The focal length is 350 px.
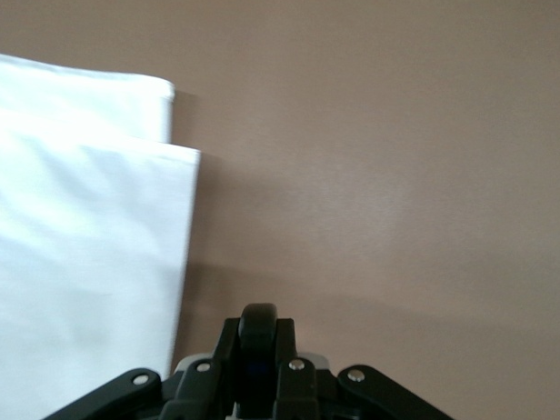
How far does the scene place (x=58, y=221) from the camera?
23.1 cm

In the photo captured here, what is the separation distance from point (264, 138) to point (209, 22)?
3.44 inches

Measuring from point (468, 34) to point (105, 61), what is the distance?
10.03 inches

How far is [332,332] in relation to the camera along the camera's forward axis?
0.810 ft

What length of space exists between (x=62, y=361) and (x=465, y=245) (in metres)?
0.291

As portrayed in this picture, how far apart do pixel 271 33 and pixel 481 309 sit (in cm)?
24.8

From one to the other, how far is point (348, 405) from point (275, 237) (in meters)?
0.147

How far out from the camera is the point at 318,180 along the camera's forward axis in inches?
9.65

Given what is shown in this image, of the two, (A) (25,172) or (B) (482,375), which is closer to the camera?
(A) (25,172)

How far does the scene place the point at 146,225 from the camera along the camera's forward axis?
9.17 inches

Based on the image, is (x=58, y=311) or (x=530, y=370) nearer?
(x=58, y=311)

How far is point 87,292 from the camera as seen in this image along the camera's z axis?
0.768 feet

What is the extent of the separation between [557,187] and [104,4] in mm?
346

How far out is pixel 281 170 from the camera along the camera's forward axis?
24.3cm

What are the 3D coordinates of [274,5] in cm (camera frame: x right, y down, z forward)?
(-0.4, -14.1, 24.1)

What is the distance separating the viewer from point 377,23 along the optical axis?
0.245 metres

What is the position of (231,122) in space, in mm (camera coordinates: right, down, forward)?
(-33, -60, 241)

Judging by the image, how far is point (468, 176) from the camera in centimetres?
25.2

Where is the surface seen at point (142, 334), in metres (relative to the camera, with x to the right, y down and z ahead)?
(-0.093, 0.084, 0.237)

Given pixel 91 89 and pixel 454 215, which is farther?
pixel 454 215

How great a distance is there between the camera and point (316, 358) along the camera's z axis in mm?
224
